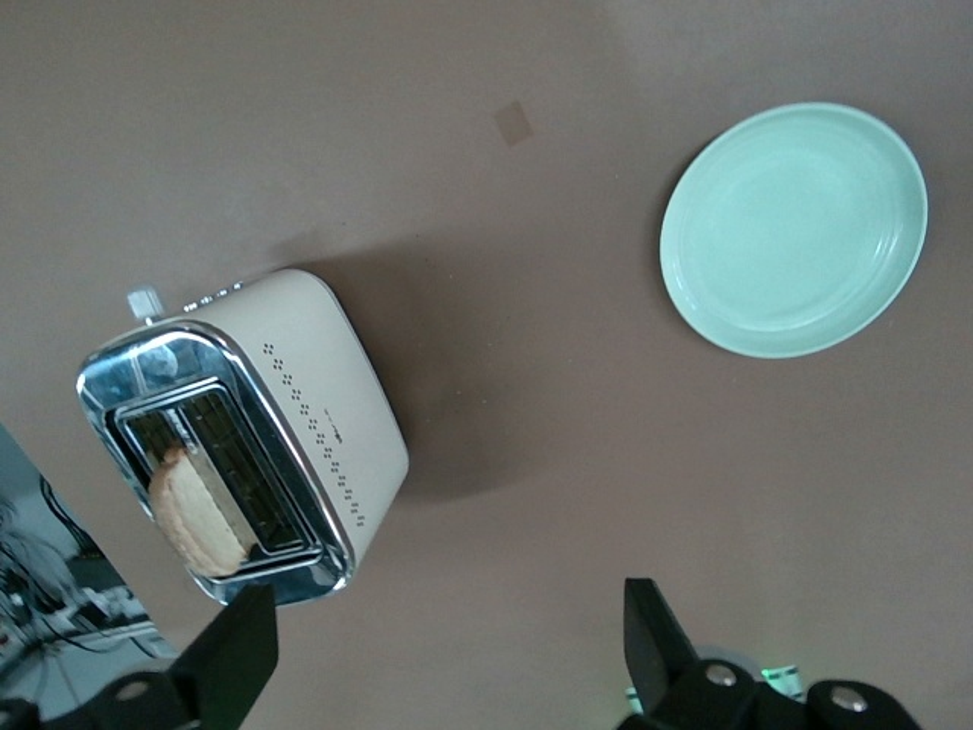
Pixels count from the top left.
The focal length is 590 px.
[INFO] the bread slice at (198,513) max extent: 3.9 inches
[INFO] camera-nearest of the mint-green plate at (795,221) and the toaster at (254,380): The toaster
